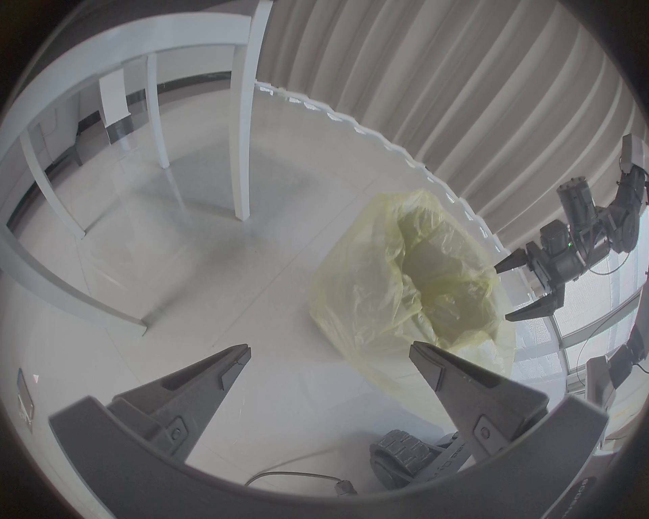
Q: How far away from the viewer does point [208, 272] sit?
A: around 32.1 centimeters
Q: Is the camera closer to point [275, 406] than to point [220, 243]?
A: yes
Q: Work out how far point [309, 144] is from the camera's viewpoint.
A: around 68.9 centimeters
